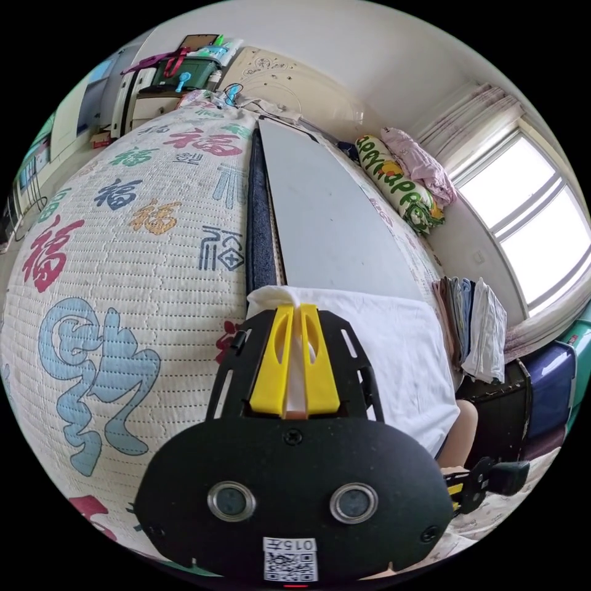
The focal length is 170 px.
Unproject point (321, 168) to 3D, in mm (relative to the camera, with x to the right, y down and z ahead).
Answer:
(88, -464, 496)

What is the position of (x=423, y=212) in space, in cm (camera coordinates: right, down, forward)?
(94.9, -66.7, 98.6)

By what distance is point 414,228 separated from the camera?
112.7 centimetres

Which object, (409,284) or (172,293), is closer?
(172,293)

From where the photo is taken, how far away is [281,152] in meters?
0.41

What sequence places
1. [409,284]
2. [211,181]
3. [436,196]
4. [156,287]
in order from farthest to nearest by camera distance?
[436,196]
[409,284]
[211,181]
[156,287]

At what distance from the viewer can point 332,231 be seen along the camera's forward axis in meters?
0.31

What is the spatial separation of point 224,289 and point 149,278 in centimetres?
8.1

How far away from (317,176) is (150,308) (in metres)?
0.52

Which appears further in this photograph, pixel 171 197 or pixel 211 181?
pixel 211 181

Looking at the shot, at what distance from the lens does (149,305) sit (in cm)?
12.8

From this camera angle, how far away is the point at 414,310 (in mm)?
354

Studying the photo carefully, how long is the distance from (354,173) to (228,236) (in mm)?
1048

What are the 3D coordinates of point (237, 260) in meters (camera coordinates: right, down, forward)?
(-0.070, -0.049, 0.194)

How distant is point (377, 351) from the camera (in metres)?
0.24

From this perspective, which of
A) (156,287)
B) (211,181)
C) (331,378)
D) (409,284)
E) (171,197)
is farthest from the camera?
(409,284)

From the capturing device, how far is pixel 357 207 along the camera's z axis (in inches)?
18.19

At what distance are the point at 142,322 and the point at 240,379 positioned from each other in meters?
0.13

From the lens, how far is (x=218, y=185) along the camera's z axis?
235 mm

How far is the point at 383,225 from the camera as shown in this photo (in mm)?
528

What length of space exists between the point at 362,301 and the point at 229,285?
0.20 meters

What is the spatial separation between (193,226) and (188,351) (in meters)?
0.15
